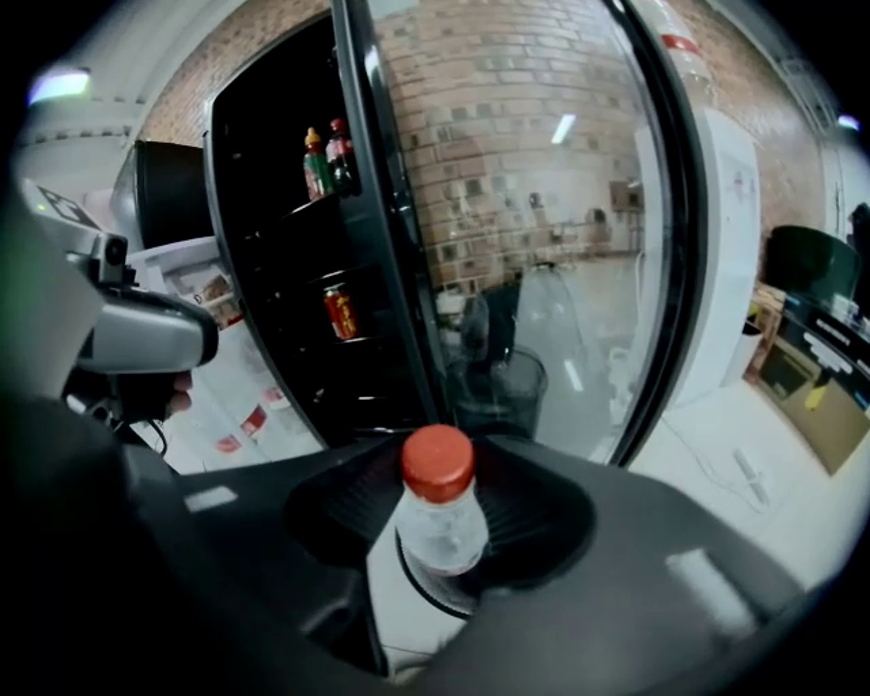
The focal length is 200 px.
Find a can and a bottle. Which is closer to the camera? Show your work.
Can: at (336, 298), depth ~ 38.2 cm
Bottle: at (318, 180), depth ~ 29.1 cm
Comparison: 29.1 < 38.2
Closer: bottle
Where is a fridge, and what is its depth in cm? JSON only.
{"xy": [481, 250], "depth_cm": 60.7}
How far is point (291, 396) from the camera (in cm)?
41.4
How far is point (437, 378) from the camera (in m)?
0.270
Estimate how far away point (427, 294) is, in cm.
22.7
